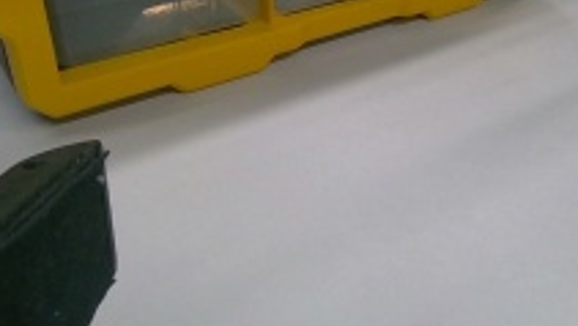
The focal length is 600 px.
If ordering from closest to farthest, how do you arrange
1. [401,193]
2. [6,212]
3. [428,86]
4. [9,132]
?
1. [6,212]
2. [401,193]
3. [9,132]
4. [428,86]

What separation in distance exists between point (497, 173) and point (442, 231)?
0.171 feet

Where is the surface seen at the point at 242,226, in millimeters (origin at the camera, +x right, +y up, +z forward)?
(-18, -25, 246)

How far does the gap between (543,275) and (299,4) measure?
208 mm

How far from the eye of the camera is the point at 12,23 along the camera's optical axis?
251mm

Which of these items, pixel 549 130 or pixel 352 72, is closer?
pixel 549 130

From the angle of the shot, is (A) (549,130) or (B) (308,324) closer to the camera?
(B) (308,324)

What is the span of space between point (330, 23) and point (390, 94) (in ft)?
0.214

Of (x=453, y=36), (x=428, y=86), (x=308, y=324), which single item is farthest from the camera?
(x=453, y=36)

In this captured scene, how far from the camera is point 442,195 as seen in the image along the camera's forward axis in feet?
0.865

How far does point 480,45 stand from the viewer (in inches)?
15.05

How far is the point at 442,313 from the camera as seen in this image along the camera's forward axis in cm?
21.5

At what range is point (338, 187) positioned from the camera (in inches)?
10.47

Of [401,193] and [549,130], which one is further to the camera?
[549,130]

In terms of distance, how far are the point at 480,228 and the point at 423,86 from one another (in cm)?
11.5

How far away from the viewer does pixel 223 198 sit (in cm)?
25.9

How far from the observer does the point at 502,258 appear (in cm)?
23.6

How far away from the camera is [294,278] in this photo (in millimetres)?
226

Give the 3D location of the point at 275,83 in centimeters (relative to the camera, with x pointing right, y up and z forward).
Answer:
(-0.7, 4.5, 33.3)

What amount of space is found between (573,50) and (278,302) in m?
0.283

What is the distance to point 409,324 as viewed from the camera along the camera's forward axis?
0.210 m

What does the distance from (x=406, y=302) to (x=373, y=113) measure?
12.3 centimetres

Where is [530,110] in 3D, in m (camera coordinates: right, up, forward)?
(0.134, 0.029, 0.321)
